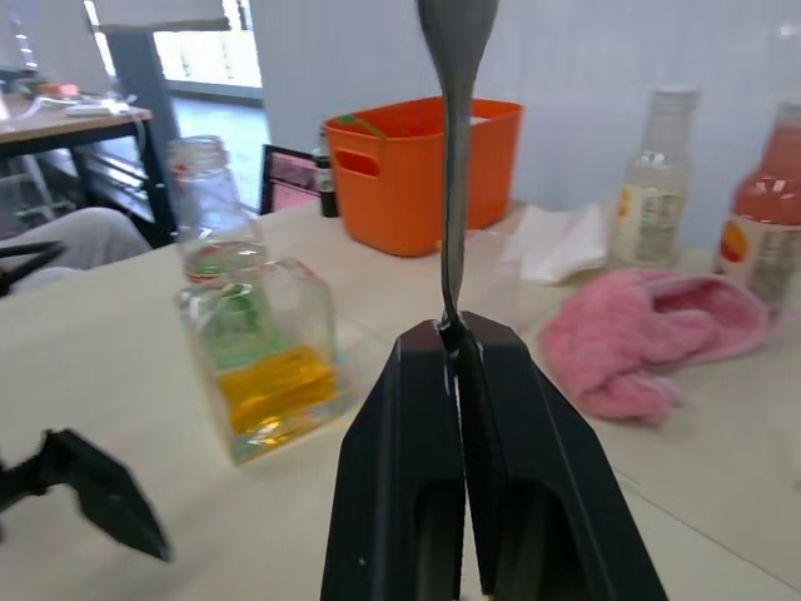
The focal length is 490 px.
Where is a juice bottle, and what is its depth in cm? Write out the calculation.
Position in the image: (760, 241)
Edges: (753, 291), (782, 102)
Apparent span = √((782 − 753)² + (291 − 102)²) = 191 px
Physical span ≈ 15.5 cm
Depth = focal length × physical span / apparent span = 490 × 15.5 / 191 = 39.8 cm
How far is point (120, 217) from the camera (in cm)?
102.8
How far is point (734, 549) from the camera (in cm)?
27.2
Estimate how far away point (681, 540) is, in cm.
27.8
